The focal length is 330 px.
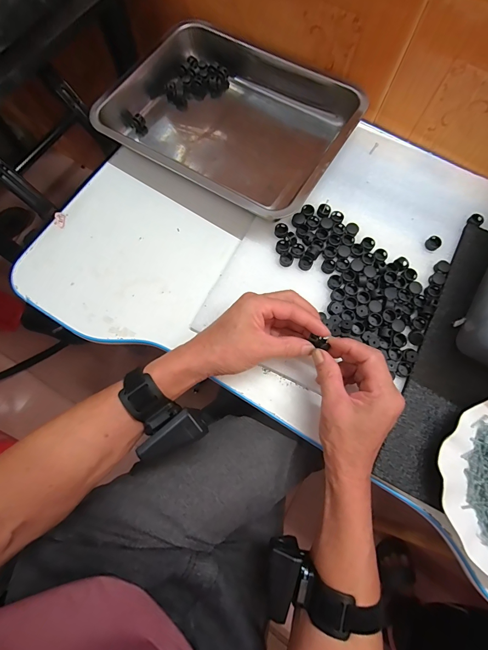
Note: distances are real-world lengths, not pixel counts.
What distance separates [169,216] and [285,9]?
31.3cm

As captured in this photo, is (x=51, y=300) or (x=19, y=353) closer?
(x=51, y=300)

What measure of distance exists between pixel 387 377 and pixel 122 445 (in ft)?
0.873

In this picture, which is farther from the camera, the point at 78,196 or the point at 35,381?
the point at 35,381

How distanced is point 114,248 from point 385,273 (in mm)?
344

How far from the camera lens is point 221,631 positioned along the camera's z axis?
13.72 inches

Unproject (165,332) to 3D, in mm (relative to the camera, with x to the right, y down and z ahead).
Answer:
(-95, 9, 398)

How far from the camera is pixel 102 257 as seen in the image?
1.398 feet

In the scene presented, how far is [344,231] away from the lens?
0.423 m

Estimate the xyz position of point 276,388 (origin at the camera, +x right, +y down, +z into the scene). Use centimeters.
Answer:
(3.7, 7.4, 38.2)

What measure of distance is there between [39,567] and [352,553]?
1.020 feet

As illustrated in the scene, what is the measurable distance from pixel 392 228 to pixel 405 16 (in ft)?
0.761

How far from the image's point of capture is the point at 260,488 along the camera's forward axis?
1.261 feet

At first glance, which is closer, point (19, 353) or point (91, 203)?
point (91, 203)

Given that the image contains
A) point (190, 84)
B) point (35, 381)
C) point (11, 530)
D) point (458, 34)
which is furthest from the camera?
point (35, 381)

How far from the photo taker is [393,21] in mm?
382

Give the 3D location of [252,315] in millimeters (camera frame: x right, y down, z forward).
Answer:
(8, -9, 323)

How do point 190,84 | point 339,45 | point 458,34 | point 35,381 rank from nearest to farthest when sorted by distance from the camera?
point 458,34, point 339,45, point 190,84, point 35,381

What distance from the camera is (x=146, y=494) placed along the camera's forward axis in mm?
377

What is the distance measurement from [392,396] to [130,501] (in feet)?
1.005

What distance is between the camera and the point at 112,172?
1.523ft

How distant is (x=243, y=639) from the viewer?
1.131ft

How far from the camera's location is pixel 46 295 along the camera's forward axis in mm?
410
